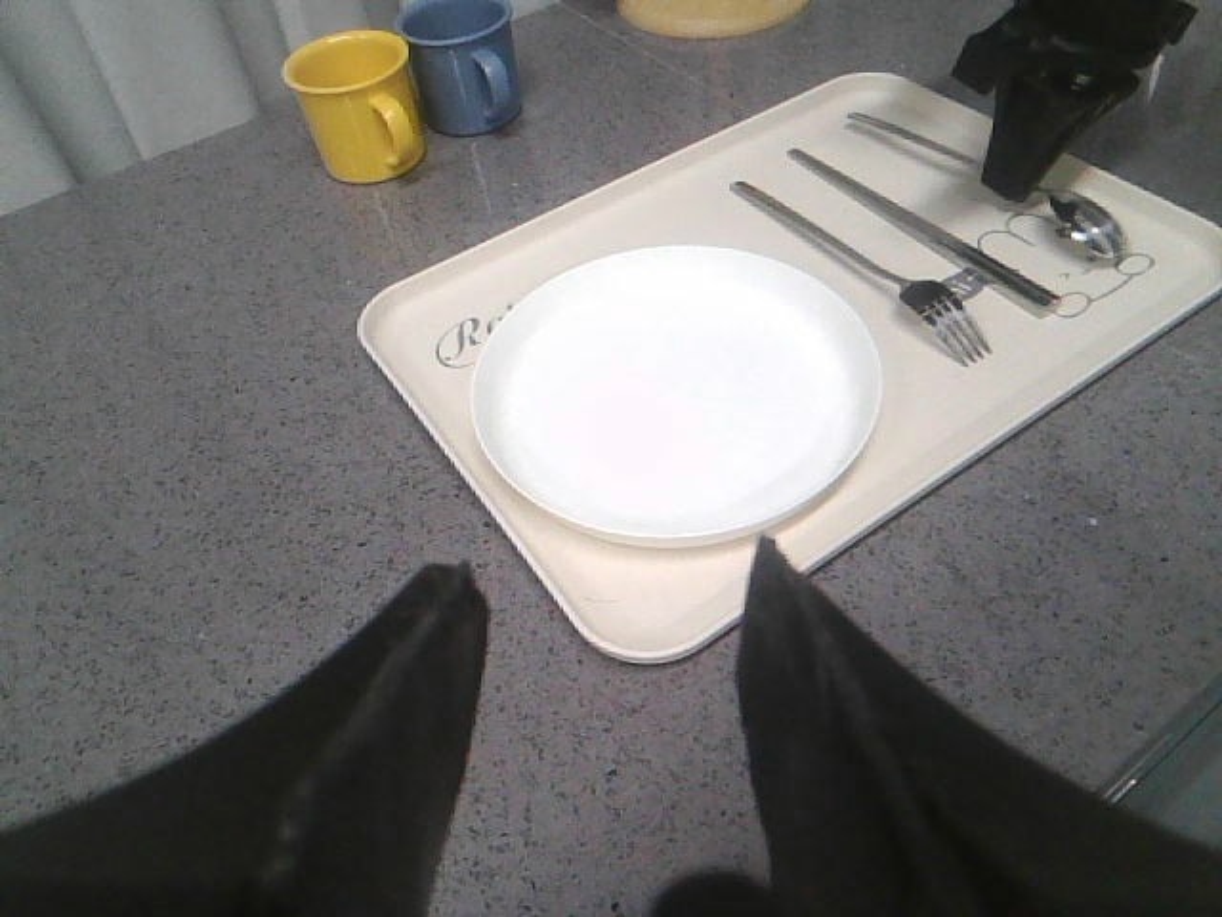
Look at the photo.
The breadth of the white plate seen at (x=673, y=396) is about 18.0cm.
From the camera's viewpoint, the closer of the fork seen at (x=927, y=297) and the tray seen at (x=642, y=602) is the tray.
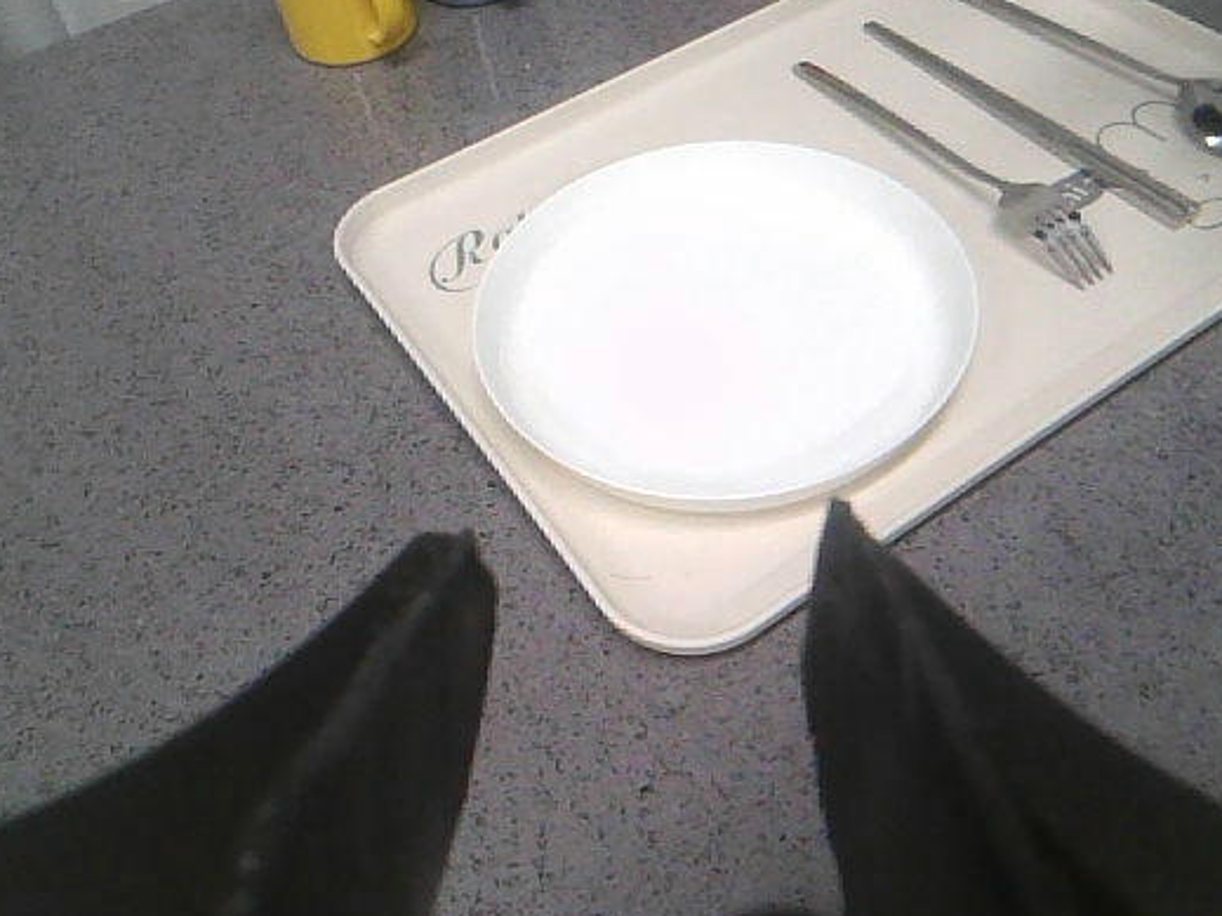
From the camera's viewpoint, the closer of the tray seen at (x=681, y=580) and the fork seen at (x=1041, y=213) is the tray.
